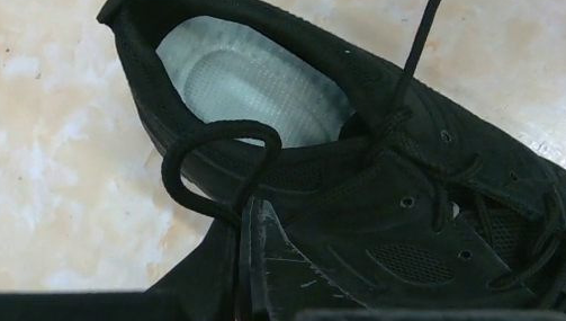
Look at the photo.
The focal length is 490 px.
Is point <494, 7> farther from the camera than point <240, 61>? Reply YES or NO.
Answer: YES
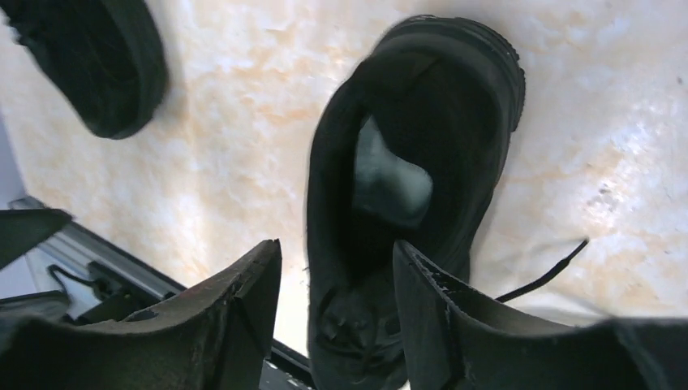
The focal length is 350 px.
Is point <280, 261> farther from the camera than point <38, 110>? Reply YES or NO.
Answer: NO
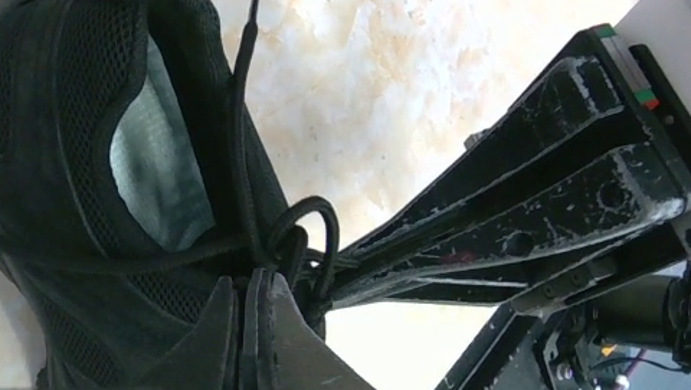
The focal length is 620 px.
Is point <308, 300> farther from the camera than point <530, 307>? Reply YES or NO.
Answer: NO
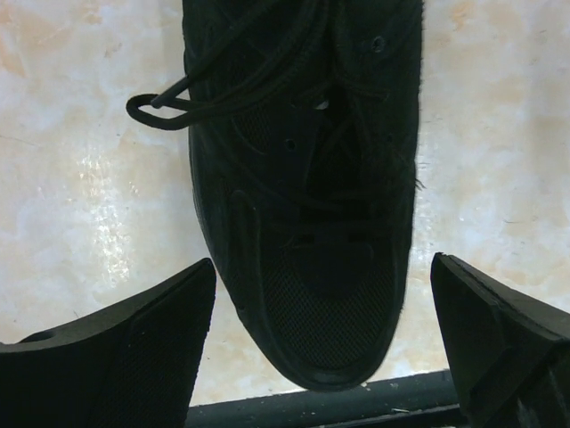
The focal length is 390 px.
Is point <314, 373> farther from the camera than point <219, 335>? Reply YES or NO.
Answer: NO
